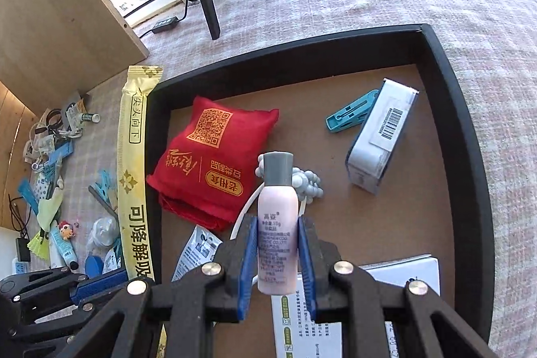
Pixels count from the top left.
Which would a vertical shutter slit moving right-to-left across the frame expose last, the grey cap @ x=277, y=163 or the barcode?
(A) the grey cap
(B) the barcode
A
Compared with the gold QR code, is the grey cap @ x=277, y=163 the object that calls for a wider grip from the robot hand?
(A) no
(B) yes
A
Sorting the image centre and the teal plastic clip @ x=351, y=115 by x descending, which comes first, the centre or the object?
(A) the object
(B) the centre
A
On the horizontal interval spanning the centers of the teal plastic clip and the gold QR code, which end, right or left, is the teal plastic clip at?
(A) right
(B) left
A
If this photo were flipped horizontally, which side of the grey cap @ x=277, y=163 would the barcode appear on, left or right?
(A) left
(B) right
A
